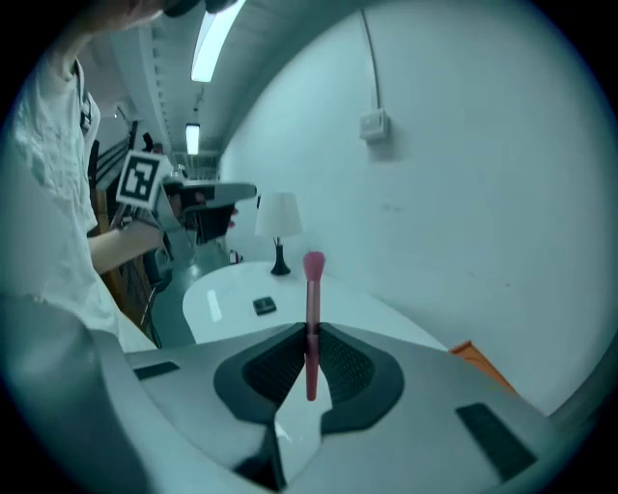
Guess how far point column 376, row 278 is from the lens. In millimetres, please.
496 mm.
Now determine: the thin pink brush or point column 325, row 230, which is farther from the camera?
Point column 325, row 230.
